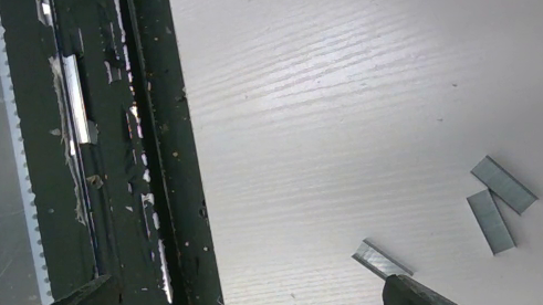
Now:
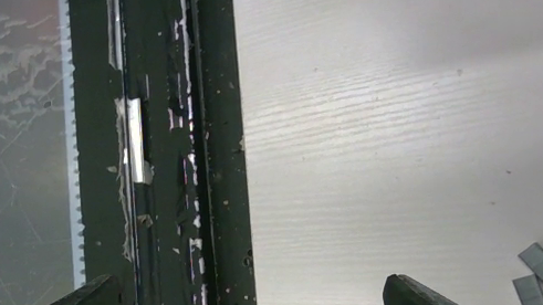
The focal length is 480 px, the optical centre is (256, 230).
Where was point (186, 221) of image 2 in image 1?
[135, 177]
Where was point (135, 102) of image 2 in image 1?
[70, 58]
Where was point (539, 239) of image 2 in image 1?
[490, 151]
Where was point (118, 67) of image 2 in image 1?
[49, 24]
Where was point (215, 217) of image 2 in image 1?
[166, 170]
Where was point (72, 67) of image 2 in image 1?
[2, 30]
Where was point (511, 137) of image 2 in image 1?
[454, 48]
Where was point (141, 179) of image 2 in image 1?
[85, 139]
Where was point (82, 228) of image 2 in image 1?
[33, 197]
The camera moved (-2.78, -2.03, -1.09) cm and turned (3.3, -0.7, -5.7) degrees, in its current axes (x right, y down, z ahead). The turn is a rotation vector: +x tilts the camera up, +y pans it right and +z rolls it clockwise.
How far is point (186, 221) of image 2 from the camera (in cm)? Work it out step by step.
Same point in image 1: (135, 177)
Lens distortion: small
Corrected for the turn = (135, 177) rotated by (-3.3, 0.7, 5.7) degrees = (146, 194)
Disparity in x = 146 - 186 = -40 px
Pixels from centre = 146 - 256 = -110 px
Depth = (focal length × move right - pixels from centre × move ahead) / disparity = (480 × (-2.78) - (-110) × (-1.09)) / (-40) = (-1334.4 - 119.9) / (-40) = -1454.3 / (-40) = 36.4 cm
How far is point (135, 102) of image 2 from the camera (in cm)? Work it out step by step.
Same point in image 1: (70, 58)
Lens distortion: small
Corrected for the turn = (70, 58) rotated by (-3.3, 0.7, 5.7) degrees = (96, 72)
Disparity in x = 96 - 135 = -39 px
Pixels from centre = 96 - 256 = -160 px
Depth = (focal length × move right - pixels from centre × move ahead) / disparity = (480 × (-2.78) - (-160) × (-1.09)) / (-39) = (-1334.4 - 174.4) / (-39) = -1508.8 / (-39) = 38.7 cm
